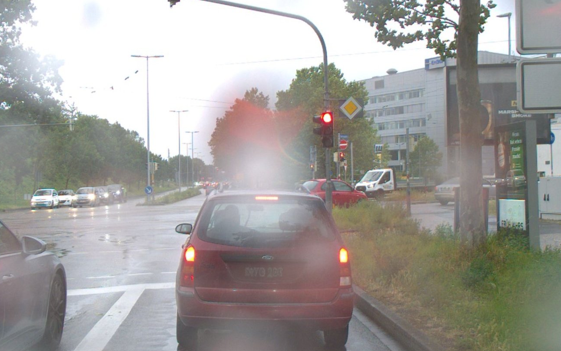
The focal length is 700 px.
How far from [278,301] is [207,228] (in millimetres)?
861

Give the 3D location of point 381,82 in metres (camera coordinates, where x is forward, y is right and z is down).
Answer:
(7.28, 1.03, -0.90)

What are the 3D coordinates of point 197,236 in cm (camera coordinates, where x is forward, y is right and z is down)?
(609, -72, 51)

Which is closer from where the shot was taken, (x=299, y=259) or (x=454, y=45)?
(x=299, y=259)

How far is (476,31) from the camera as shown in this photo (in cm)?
713

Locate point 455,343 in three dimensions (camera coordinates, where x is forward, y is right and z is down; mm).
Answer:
(6384, 1567, 1441)

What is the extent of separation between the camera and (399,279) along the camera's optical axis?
9558 mm

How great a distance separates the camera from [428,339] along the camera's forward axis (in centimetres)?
690

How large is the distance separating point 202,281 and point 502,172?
10.7 ft

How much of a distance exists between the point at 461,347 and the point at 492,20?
3088 millimetres

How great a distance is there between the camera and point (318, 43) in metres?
16.8

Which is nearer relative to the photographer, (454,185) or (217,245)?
(217,245)

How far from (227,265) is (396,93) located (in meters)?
2.61

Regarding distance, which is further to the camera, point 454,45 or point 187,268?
point 454,45

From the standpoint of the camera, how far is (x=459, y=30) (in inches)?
282

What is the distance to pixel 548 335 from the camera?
20.3ft

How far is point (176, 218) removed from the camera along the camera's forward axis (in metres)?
6.09

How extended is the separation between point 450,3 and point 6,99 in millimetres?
58961

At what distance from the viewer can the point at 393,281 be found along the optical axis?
9633 millimetres

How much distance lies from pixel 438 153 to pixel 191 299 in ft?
9.68

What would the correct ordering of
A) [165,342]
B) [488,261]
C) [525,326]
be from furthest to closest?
[488,261], [525,326], [165,342]

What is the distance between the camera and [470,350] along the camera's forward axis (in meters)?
7.22

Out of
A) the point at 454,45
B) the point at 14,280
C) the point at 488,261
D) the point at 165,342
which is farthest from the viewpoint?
the point at 488,261
